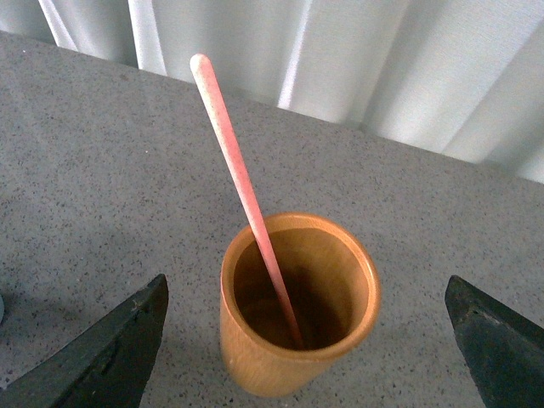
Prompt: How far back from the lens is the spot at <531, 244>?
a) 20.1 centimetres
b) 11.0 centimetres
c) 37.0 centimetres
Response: c)

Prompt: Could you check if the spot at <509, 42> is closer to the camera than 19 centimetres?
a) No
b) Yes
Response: a)

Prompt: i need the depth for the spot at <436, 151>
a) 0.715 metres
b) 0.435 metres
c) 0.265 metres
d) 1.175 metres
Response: b)

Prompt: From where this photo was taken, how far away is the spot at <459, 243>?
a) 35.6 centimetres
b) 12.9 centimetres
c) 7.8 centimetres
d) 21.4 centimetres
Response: a)

